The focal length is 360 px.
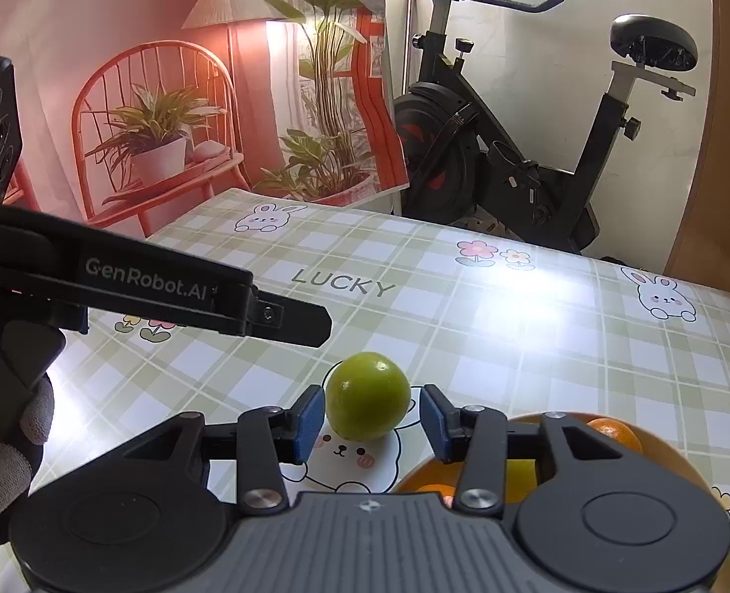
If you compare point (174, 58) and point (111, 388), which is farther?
point (174, 58)

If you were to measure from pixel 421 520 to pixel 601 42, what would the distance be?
1233mm

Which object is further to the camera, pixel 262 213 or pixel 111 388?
pixel 262 213

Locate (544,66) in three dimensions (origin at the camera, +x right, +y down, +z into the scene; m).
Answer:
(0.576, -0.744, 0.916)

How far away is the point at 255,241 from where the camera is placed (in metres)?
0.393

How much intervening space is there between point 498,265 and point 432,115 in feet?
2.860

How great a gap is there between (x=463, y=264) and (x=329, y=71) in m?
0.854

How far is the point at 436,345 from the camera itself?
9.92 inches

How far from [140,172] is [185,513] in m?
0.850

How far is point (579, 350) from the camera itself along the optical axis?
0.233 metres

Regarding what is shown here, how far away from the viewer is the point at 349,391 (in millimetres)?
179

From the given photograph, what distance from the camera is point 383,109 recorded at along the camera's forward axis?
1048 mm

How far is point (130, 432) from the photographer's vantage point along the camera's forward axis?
201 mm

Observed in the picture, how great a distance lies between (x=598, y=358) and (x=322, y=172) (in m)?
0.915

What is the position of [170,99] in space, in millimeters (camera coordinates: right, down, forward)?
(-431, -437, 650)

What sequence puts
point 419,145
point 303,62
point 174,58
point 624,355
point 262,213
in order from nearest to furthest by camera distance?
point 624,355 → point 262,213 → point 174,58 → point 303,62 → point 419,145

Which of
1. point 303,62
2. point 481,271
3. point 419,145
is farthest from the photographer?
point 419,145

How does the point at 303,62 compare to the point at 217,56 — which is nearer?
the point at 217,56

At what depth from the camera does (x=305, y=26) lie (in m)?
0.765

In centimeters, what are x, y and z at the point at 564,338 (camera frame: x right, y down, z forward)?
(14.7, 3.1, 24.4)

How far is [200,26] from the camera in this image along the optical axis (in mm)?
597

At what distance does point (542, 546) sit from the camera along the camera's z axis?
0.040 meters

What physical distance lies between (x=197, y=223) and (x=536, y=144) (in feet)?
3.660
